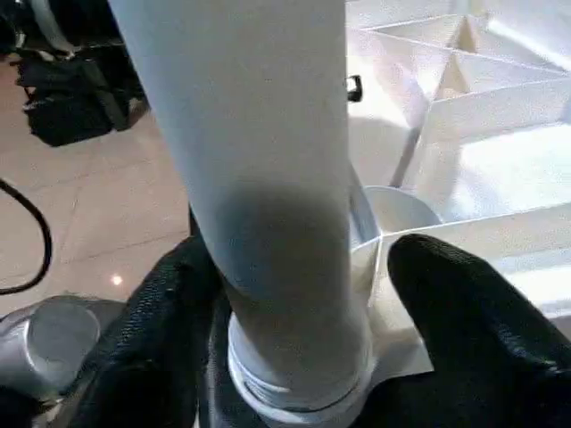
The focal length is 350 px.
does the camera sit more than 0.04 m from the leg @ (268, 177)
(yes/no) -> Yes.
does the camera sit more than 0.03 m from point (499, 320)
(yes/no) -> Yes.
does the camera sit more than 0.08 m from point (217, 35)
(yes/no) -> No.
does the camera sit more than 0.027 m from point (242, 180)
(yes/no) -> Yes.
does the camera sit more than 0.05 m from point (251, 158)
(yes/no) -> Yes.
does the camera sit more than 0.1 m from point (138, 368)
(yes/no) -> No.
